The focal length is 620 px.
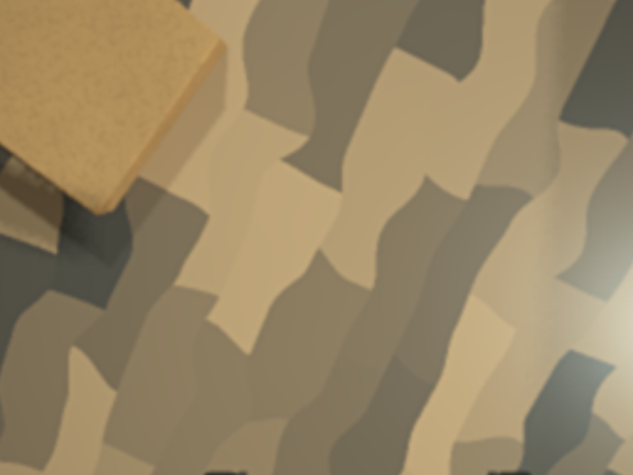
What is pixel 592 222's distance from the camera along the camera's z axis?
25.5 cm

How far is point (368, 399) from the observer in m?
0.265

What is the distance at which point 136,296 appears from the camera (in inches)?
10.18

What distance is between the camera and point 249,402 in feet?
0.870

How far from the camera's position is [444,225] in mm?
255

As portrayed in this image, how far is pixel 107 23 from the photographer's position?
0.224 metres
